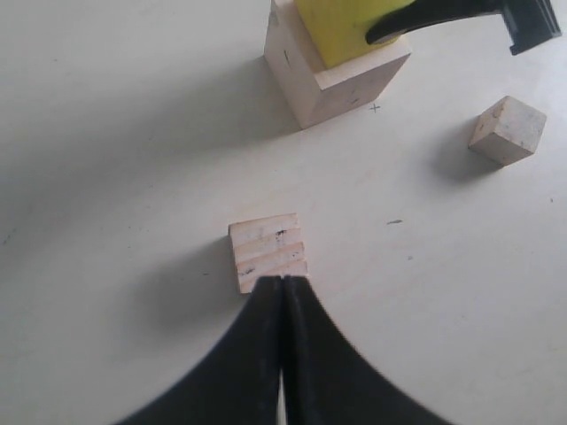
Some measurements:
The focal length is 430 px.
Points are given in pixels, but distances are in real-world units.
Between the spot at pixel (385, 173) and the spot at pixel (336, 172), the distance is 4.4 centimeters.
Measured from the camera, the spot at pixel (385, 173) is 38.2 centimeters away.
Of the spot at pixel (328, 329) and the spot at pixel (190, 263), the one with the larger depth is the spot at pixel (190, 263).
